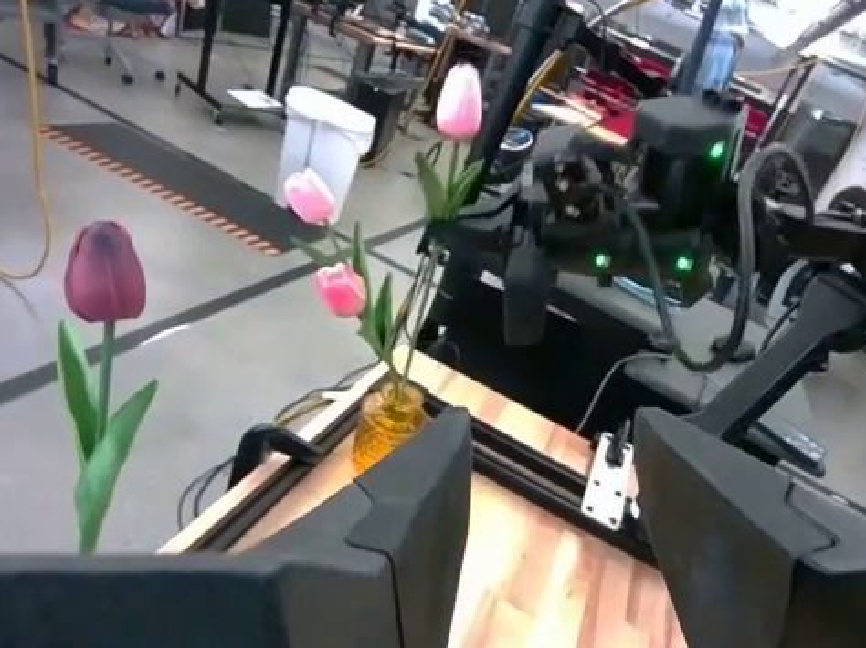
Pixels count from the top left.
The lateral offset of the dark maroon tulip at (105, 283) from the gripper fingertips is 0.19 meters to the left.
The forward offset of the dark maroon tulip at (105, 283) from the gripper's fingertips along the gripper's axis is 0.16 meters.
